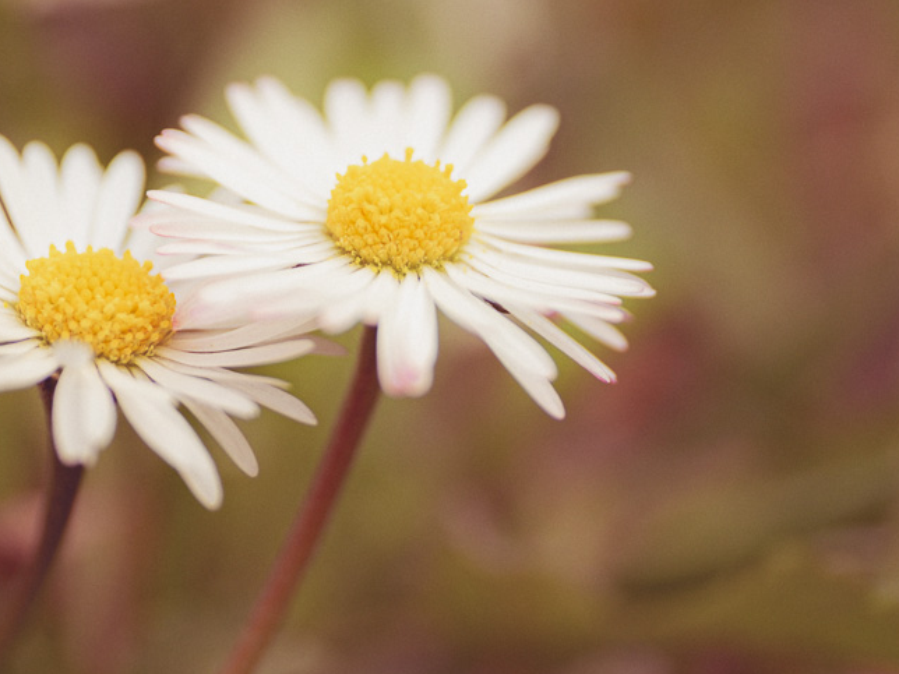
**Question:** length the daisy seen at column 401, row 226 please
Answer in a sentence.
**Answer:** It comes to about 25 millimeters.

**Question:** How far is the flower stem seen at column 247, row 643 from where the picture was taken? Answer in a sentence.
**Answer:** The flower stem seen at column 247, row 643 sits about 88 millimeters away.

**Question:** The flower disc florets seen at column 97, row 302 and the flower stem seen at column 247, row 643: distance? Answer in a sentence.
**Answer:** They're about 19 millimeters apart.

